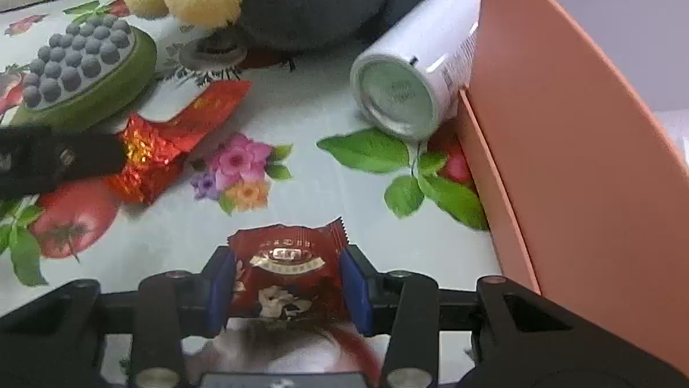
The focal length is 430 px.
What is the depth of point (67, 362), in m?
0.061
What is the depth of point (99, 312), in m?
0.086
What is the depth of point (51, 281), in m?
0.209
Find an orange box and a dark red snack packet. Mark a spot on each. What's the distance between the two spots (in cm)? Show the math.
Orange box: at (591, 44), depth ≈ 10.1 cm
Dark red snack packet: at (288, 276), depth ≈ 14.3 cm
Difference in the image plane ≈ 11.7 cm
Depth difference = 14.3 - 10.1 = 4.2 cm
Total distance = sqrt(difference in the image plane^2 + depth difference^2) = sqrt(11.7^2 + 4.2^2) = 12.4 cm
